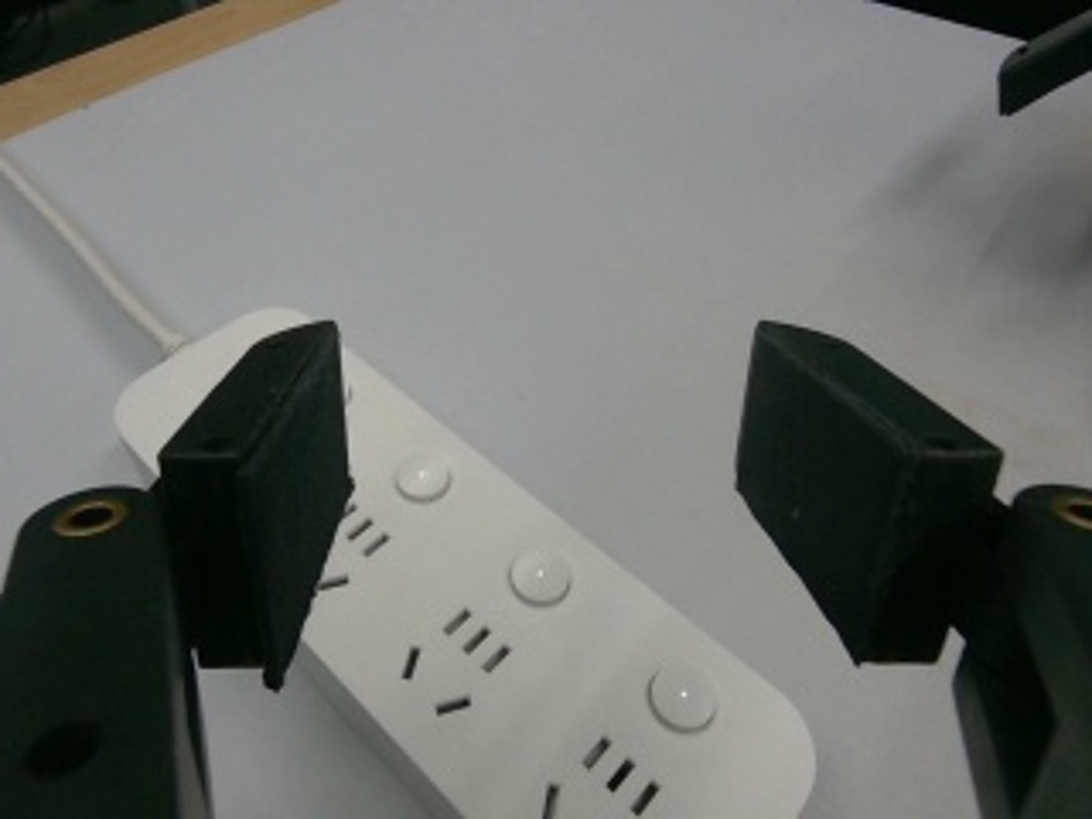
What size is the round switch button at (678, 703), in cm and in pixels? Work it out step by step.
True span ≈ 1.4 cm
Edges: (662, 720), (705, 676)
Span in the image = √((705 - 662)² + (720 - 676)²) = 62 px
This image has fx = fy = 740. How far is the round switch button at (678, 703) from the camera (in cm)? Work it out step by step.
Depth = focal length · true span / span in the image = 740 · 1.4 / 62 = 16.7 cm
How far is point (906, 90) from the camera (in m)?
0.405
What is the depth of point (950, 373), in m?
0.271
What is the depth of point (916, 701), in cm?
19.6
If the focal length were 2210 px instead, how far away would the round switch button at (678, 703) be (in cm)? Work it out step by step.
Depth = focal length · true span / span in the image = 2210 · 1.4 / 62 = 49.9 cm
